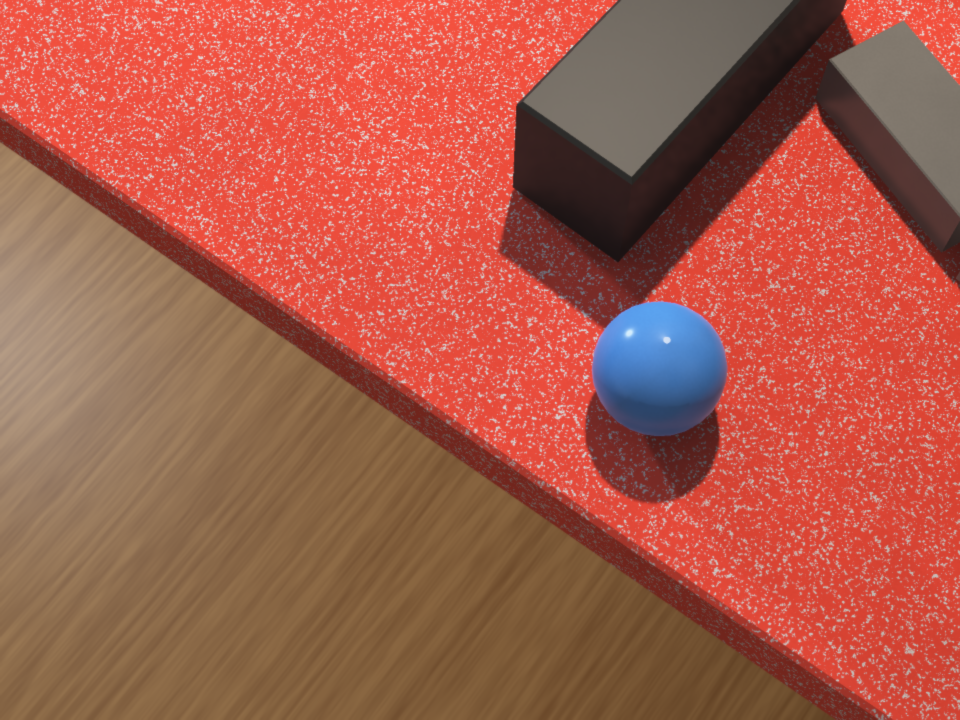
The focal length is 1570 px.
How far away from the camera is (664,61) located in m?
0.507

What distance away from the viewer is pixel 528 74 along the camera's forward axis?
1.871 ft

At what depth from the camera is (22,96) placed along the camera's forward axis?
565 mm

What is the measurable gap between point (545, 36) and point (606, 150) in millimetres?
101

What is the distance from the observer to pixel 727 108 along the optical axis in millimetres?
529

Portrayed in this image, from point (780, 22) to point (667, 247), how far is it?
3.30 inches

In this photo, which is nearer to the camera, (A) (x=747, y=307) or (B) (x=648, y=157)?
(B) (x=648, y=157)

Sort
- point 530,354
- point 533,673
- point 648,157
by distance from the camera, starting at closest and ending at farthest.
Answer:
point 648,157, point 530,354, point 533,673

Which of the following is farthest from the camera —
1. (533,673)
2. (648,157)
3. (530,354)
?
(533,673)

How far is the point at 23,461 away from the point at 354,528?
325 millimetres

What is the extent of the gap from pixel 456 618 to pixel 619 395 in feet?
3.201

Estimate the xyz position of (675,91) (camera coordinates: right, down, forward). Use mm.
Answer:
(63, -86, 502)

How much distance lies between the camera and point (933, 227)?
1.760 ft

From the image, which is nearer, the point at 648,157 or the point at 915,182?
the point at 648,157

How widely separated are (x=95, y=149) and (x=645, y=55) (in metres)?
0.198

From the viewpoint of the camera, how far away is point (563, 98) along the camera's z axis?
501 mm

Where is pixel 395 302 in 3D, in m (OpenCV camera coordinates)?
(-0.029, -0.020, 0.532)

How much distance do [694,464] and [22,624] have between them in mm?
1061

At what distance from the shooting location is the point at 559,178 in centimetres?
52.0

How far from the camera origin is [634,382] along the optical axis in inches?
18.89

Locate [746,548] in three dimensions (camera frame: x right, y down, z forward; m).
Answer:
(0.084, 0.060, 0.496)

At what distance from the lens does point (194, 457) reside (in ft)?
4.907

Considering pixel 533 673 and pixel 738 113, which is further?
pixel 533 673
